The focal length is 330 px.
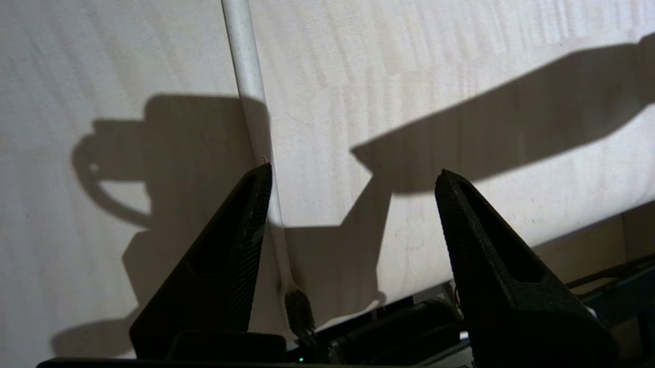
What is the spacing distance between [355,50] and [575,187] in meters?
0.167

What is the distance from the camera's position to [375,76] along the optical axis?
160 mm

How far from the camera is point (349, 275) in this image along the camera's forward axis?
172mm

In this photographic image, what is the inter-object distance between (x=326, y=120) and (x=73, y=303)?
0.134 meters

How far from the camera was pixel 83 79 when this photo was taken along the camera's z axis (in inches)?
5.06

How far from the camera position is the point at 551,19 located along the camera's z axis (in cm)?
18.6

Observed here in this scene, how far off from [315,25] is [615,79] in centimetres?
19.5

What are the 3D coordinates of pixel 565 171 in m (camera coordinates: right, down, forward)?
(0.147, -0.010, 0.205)

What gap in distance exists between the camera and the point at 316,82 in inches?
5.98

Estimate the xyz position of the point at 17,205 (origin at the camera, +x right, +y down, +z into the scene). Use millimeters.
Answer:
(-120, 6, 128)

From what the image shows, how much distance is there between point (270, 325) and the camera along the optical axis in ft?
0.537

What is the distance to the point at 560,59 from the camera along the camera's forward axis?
0.630 ft

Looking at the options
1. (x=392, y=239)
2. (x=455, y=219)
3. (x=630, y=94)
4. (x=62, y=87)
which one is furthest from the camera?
(x=630, y=94)

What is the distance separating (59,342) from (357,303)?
5.26 inches

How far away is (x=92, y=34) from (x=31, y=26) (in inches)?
0.75

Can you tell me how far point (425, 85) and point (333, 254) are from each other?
0.319 feet

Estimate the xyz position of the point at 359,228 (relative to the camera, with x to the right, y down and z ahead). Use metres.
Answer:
(0.016, 0.020, 0.169)

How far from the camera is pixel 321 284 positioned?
168 millimetres

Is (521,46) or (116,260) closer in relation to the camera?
(116,260)

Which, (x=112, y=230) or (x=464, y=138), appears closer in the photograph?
(x=112, y=230)

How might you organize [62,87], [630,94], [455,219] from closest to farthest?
[455,219] → [62,87] → [630,94]

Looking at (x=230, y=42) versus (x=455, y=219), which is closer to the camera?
(x=455, y=219)

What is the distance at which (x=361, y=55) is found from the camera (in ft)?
0.512
